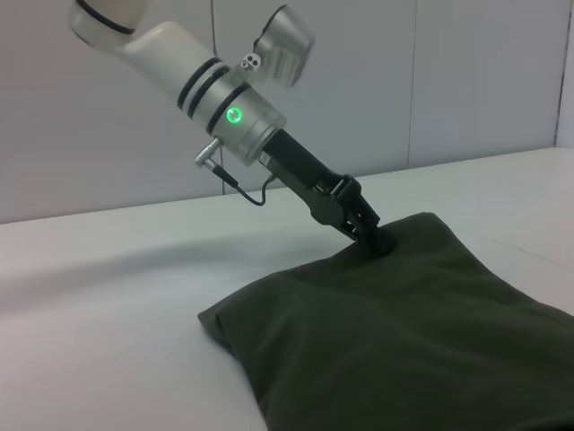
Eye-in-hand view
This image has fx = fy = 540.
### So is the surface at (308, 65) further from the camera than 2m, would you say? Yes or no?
no

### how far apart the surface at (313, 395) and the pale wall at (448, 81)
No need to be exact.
approximately 0.87m

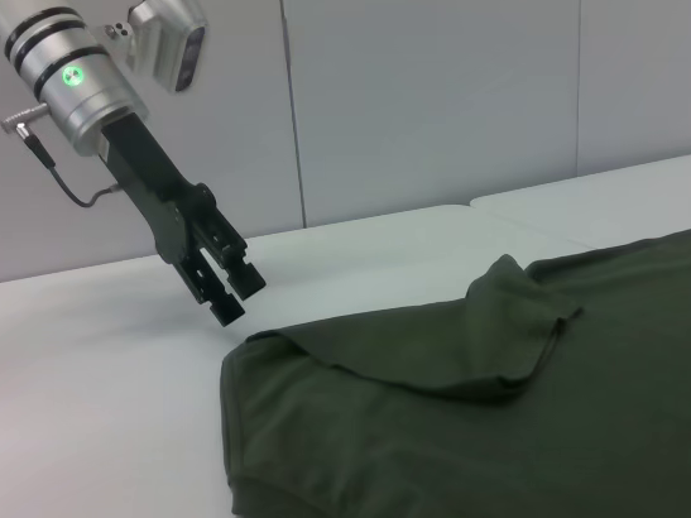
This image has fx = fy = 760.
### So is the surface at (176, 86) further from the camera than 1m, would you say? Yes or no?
no

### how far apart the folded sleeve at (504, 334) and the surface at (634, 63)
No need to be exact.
approximately 0.64m

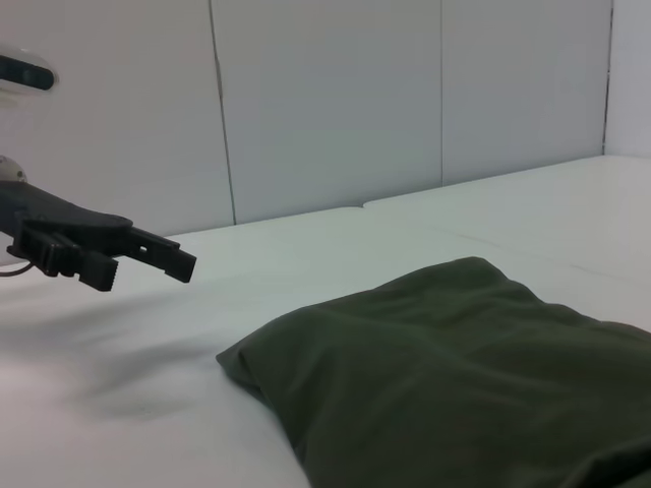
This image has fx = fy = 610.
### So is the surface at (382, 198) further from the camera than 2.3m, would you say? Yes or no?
no

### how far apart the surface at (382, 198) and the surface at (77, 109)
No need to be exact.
approximately 0.49m

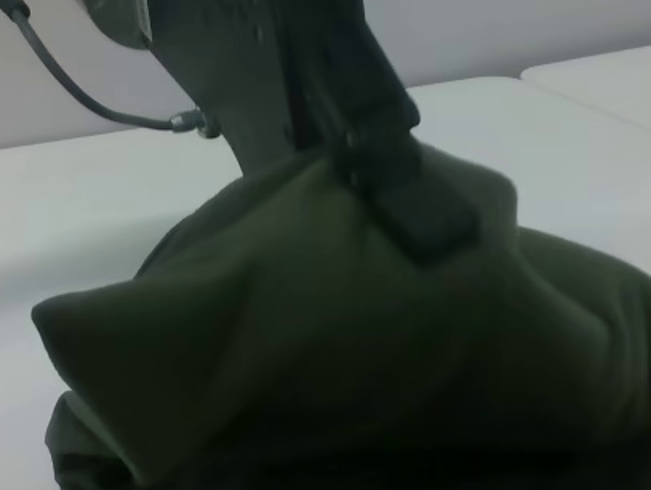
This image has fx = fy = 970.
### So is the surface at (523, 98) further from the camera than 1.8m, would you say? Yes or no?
no

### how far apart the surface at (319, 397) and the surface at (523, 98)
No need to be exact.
approximately 0.57m

